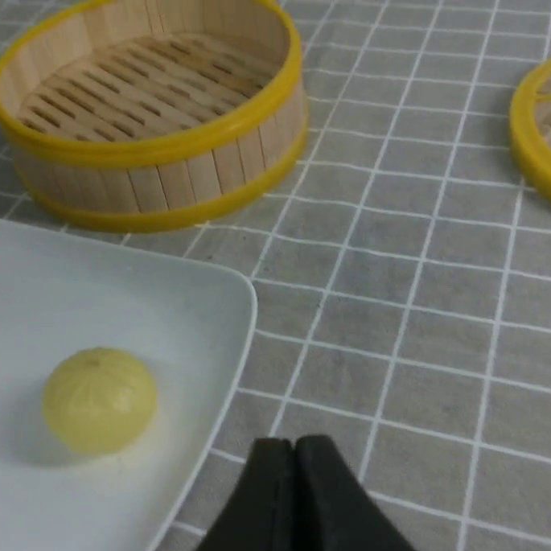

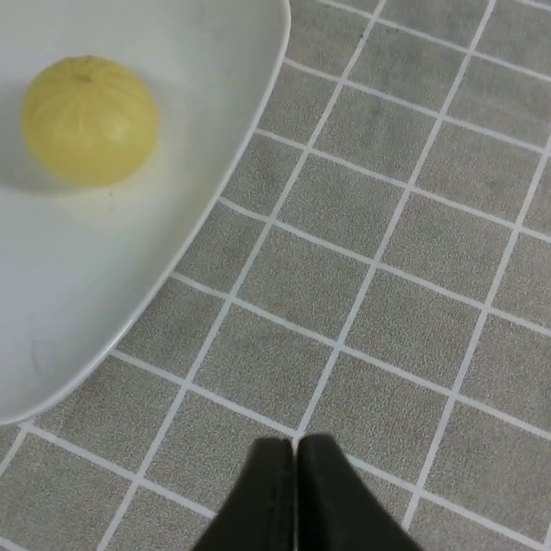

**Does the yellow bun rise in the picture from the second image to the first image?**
no

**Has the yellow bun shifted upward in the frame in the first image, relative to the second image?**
no

